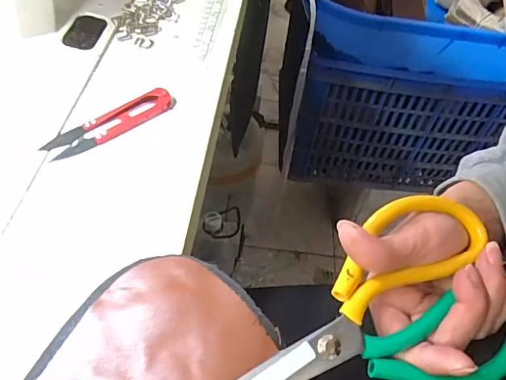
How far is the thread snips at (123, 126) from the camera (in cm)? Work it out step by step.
Endpoints: (39, 150), (166, 89)
Physical size ~ 10.6 cm
Apparent size = sqrt((166 - 39)**2 + (150 - 89)**2) = 141 px
Focal length ~ 450 px
Distance from the camera = focal length * physical size / apparent size = 450 * 10.6 / 141 = 33.8 cm
